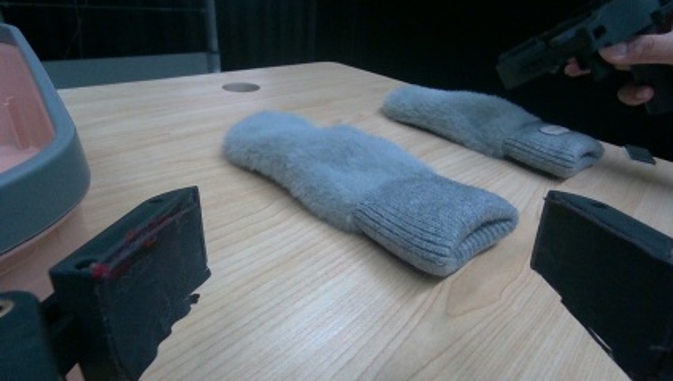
How far from the camera would you say the small label seen at [553, 130] is? roughly 32.1 centimeters
need distance the small label seen at [553, 130] to the mitten seen at [478, 119] roughly 6.8 centimeters
What is the longest measurement of the mitten seen at [478, 119]? roughly 21.6 centimeters
Work out how far the mitten seen at [478, 119] is from the camera's viewpoint. roughly 35.3 centimeters
